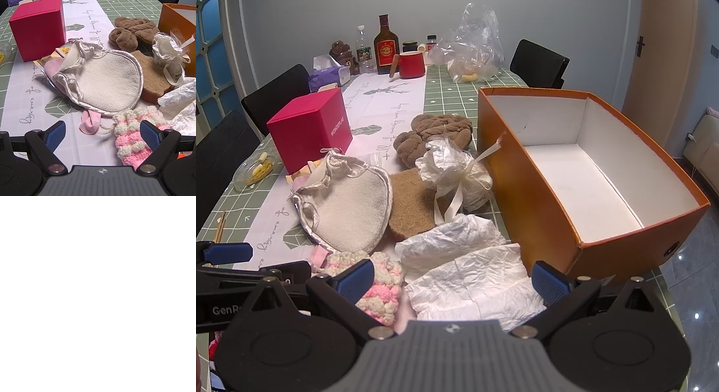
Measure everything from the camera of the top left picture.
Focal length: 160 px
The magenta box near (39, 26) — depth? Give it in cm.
It's about 29.3 centimeters away.
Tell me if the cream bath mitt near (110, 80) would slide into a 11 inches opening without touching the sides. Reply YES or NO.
YES.
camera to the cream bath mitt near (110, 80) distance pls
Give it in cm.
It's 28.2 centimeters away.
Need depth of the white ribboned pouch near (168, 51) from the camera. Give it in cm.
It's roughly 24.9 centimeters from the lens.
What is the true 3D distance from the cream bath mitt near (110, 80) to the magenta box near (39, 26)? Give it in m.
Around 0.188 meters, point to point.
